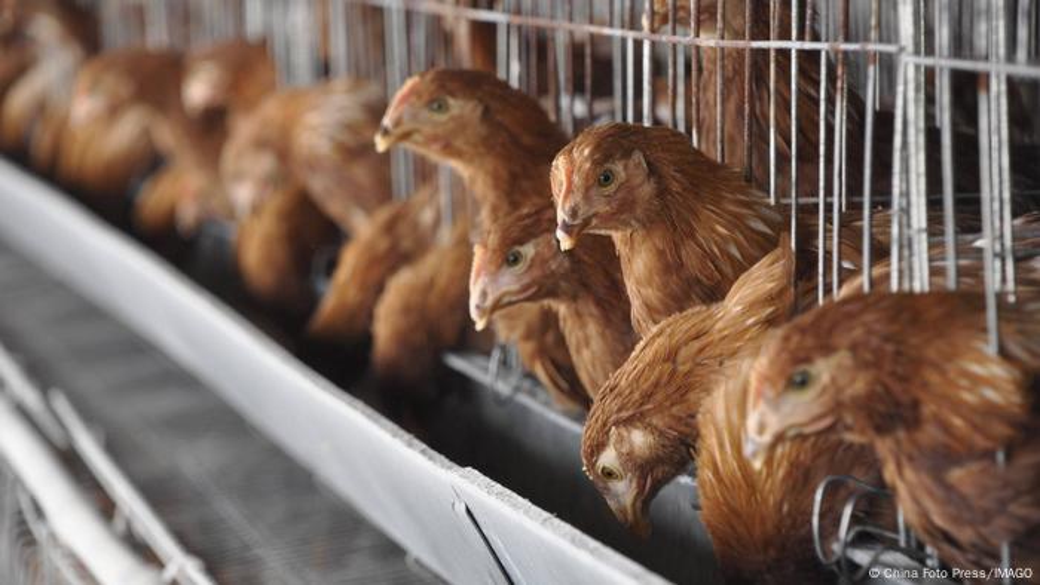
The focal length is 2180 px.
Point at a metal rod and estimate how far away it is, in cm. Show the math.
Location: (822, 193)
Opposite edges: (819, 303), (825, 54)
Apparent size = sqrt((825 - 819)**2 + (303 - 54)**2) = 249 px
True size ~ 14.5 cm
Depth = focal length * true size / apparent size = 2180 * 14.5 / 249 = 126.9 cm
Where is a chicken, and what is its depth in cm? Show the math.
Location: (492, 177)
Opposite edges: (447, 70), (569, 400)
Apparent size = sqrt((569 - 447)**2 + (400 - 70)**2) = 352 px
True size ~ 25.2 cm
Depth = focal length * true size / apparent size = 2180 * 25.2 / 352 = 156.1 cm
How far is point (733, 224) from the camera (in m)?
1.33
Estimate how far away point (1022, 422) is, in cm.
109.4
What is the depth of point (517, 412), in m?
1.62
